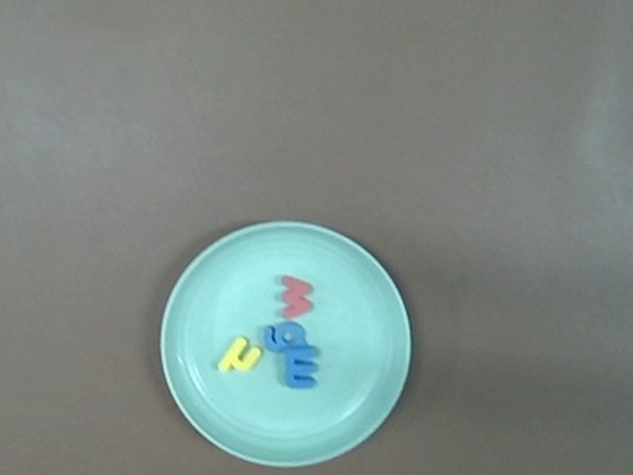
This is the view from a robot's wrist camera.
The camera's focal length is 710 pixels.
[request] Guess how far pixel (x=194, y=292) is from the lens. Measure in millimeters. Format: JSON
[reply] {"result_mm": 570}
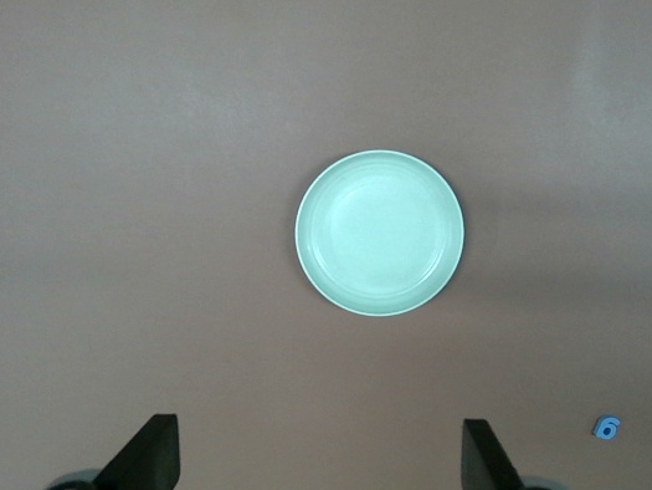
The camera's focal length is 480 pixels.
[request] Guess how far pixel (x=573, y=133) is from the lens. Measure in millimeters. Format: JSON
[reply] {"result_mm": 557}
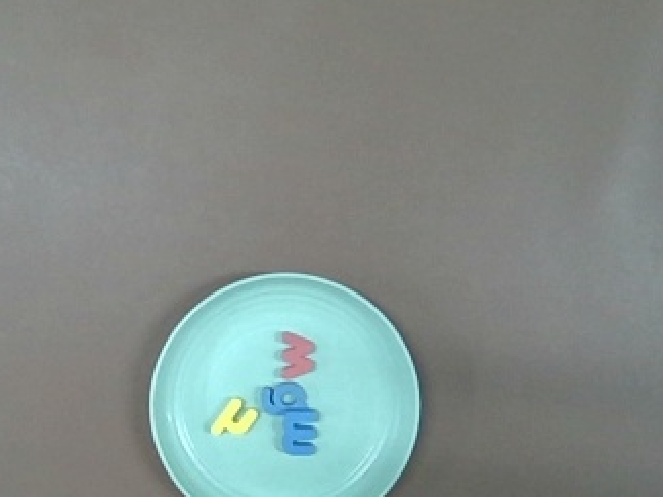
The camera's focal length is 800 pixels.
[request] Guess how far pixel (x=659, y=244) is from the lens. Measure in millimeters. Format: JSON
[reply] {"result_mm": 645}
